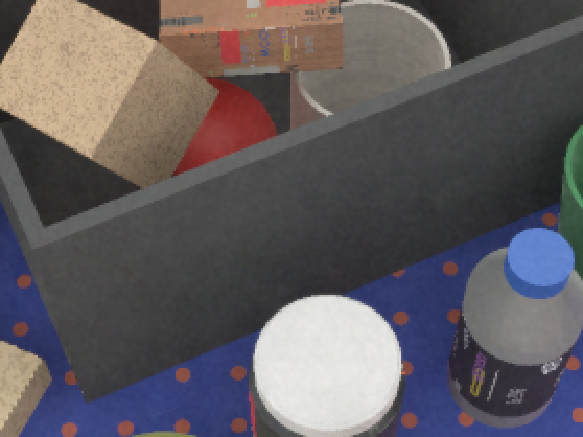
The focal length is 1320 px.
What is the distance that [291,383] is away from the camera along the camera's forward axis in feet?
1.881

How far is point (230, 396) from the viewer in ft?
2.327

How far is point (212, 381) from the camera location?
2.341 ft

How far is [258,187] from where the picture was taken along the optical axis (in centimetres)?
60.3

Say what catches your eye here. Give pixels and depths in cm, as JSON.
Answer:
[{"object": "jar", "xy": [324, 406], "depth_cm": 56.8}]

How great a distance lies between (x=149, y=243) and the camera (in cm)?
60.0

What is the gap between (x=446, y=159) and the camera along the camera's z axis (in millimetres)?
664

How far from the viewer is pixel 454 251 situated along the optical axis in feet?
2.474

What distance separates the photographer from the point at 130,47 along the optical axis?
579 millimetres
